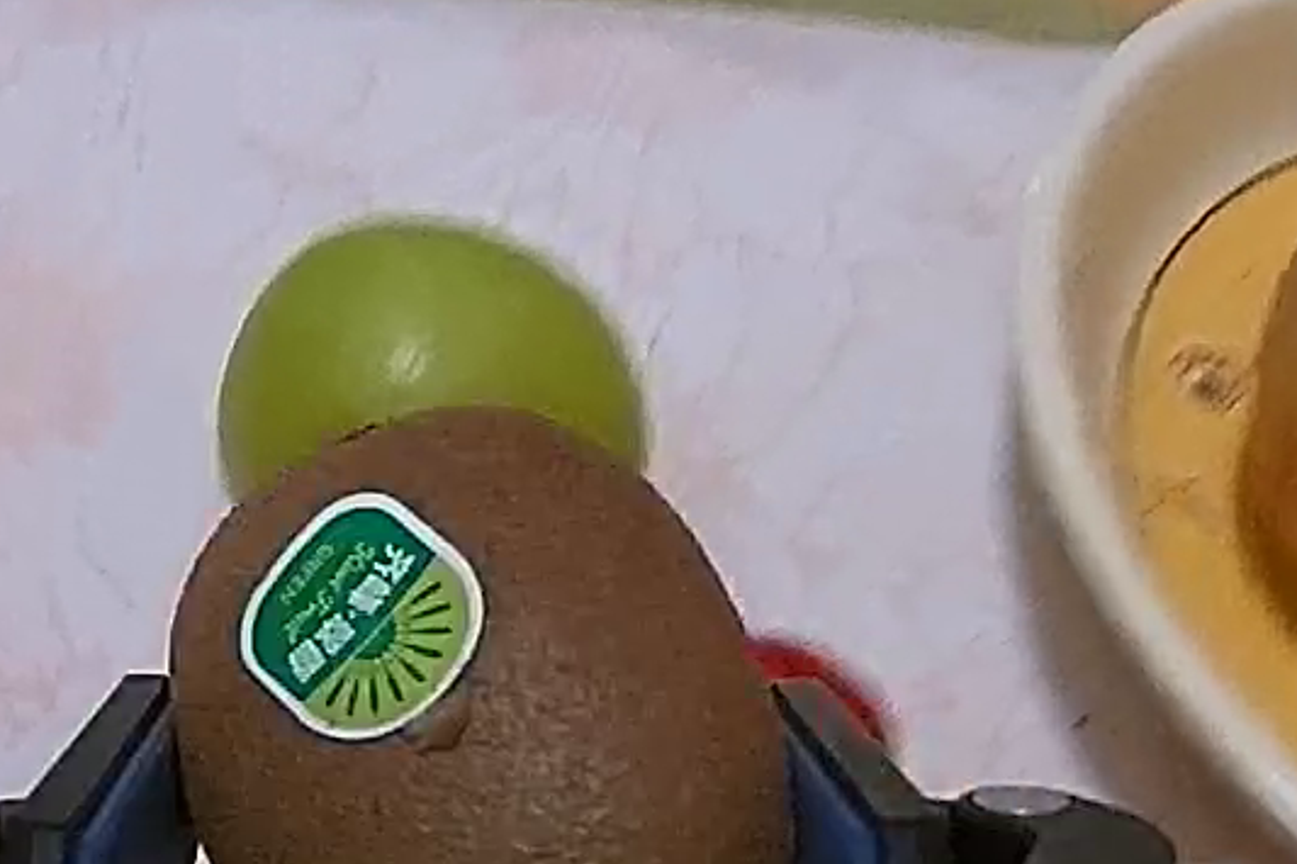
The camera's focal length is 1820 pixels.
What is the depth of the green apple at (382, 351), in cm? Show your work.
Physical size ≈ 4.8 cm
Endpoints: (225, 363), (620, 334)
Size in pixels = √((620 − 225)² + (363 − 334)²) = 396 px
Depth = focal length × physical size / size in pixels = 1820 × 4.8 / 396 = 22.1 cm
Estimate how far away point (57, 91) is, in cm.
32.1
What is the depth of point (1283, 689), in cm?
21.2
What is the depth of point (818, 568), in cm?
23.9
